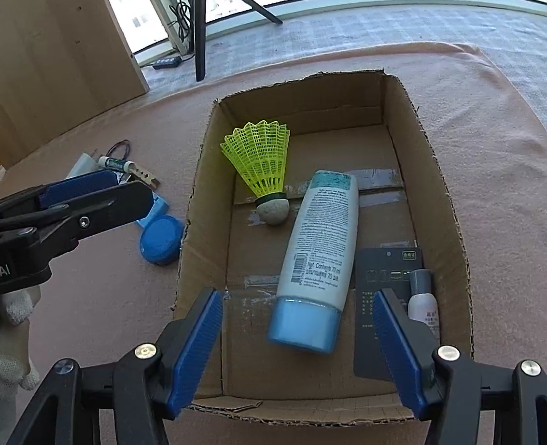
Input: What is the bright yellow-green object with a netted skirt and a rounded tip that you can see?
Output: It is a badminton shuttlecock.
Input: What's the depth to the small white bottle at (423, 306)? Report lengths in meters. Format: JSON
Output: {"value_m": 0.169}
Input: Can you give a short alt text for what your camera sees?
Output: A robot gripper with blue fingertips reaches over an open cardboard box holding a shuttlecock, two bottles and a dark flat item.
Input: Say whether the point at (197, 339) is located less than 0.13m from the camera that shot this. Format: JSON
Output: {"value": true}
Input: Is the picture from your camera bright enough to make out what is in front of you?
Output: Yes, the scene is lit well enough to make out the objects clearly.
Input: How far from the camera would you say the black card at (386, 272) is? Report lengths in meters. Format: JSON
Output: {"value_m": 0.203}
Input: How much distance separates the camera from the blue cap at (304, 324)? Report lengths in meters. Format: JSON
Output: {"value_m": 0.177}
